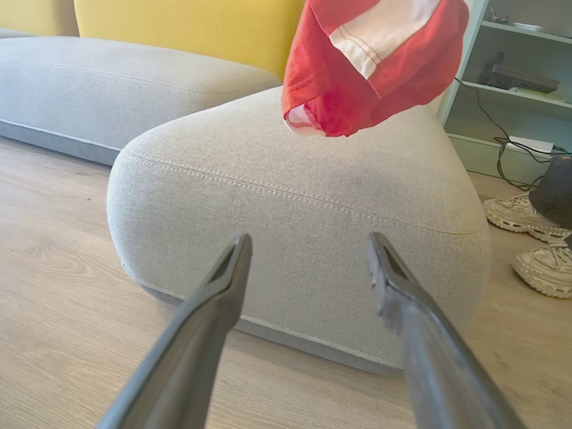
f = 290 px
**Question:** How far off is the seat located at x=297, y=197 from the clothing located at x=367, y=71? Answer in centimetres. Number only.
**Answer:** 18.8

**Question:** Is it the clothing located at x=367, y=71 or the seat located at x=297, y=197 that's farther from the camera?
**Answer:** seat

**Question:** Looking at this photo, what's the depth of point x=330, y=348? Answer in centimetres. Number only.
**Answer:** 44.2

**Question:** What's the camera depth reading for point x=226, y=36? Answer in centimetres. Number only.
**Answer:** 113.6

**Question:** Compute the norm of the vector from point x=115, y=255 to point x=77, y=64. Answer in centimetres. Number only.
**Answer:** 58.8

**Question:** From the camera's point of view, is point x=115, y=255 or point x=77, y=64 farther away?
**Answer:** point x=77, y=64

**Question:** Which one is deeper in the image, point x=16, y=144 or point x=58, y=413?
**Answer:** point x=16, y=144

